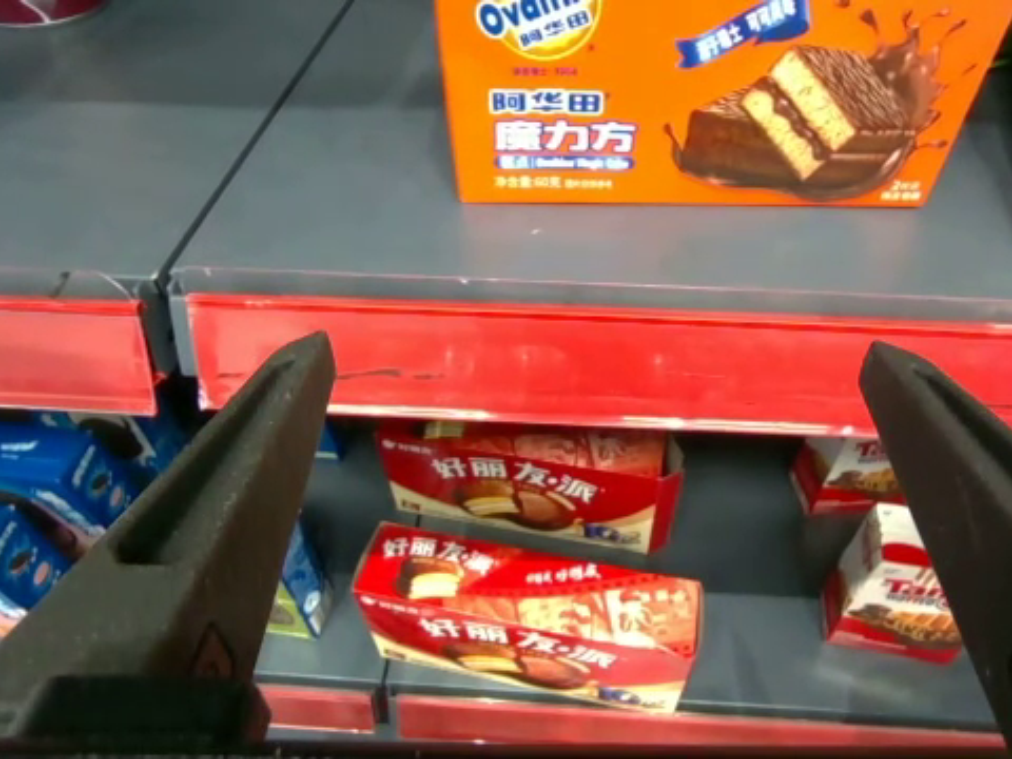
Prompt: To get the orange box at (633, 102) over to the red-and-white box at (572, 629), would it have to move closer to the camera or farther from the camera?
Response: farther

Prompt: Up or down: where is the orange box at (633, 102) in the image relative to the red-and-white box at (572, 629)?
Response: up

